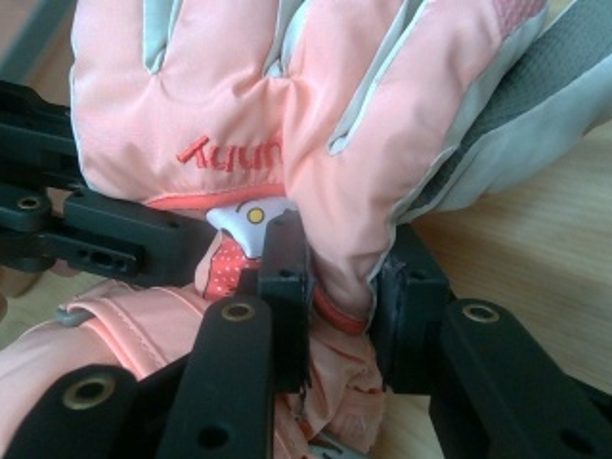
Input: In this picture, how far from the camera is the small white badge? (in centimeters) A rough figure will do. Answer "can't see it" if you can't see it.
Output: I'd say 11 centimetres.
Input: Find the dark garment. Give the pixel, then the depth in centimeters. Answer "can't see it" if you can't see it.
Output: can't see it
Input: Let me know the depth of the fabric at pixel column 343, row 287. (in centimeters) A rough figure will do. Answer "can't see it" if you can't see it.
Output: It's about 9 centimetres away.
